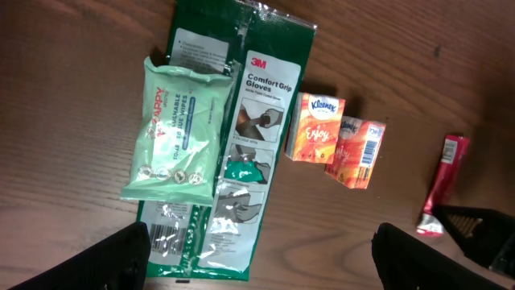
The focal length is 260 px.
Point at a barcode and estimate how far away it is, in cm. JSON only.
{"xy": [166, 236], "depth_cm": 27.4}
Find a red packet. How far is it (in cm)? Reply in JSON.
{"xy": [430, 228], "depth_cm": 40.5}
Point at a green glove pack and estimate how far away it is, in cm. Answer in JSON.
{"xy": [231, 35], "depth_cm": 25.2}
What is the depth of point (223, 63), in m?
0.25
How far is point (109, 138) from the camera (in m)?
0.25
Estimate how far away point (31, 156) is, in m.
0.24
